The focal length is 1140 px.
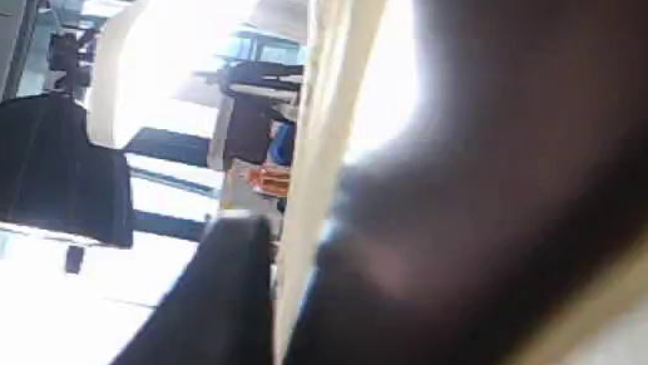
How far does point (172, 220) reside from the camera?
15.843 ft

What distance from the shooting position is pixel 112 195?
4.18 m

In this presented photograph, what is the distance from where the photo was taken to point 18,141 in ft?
14.16

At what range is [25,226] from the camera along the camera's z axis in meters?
4.14

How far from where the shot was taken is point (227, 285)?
0.10 metres

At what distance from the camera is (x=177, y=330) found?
91 millimetres

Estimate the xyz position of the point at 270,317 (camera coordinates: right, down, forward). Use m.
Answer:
(-0.004, 0.011, 0.095)

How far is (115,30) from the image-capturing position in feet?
1.09

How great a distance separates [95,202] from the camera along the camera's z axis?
417.6 centimetres

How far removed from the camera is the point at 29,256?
4897 millimetres

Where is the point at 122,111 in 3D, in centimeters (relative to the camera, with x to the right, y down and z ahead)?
(-6.0, -2.1, 33.5)
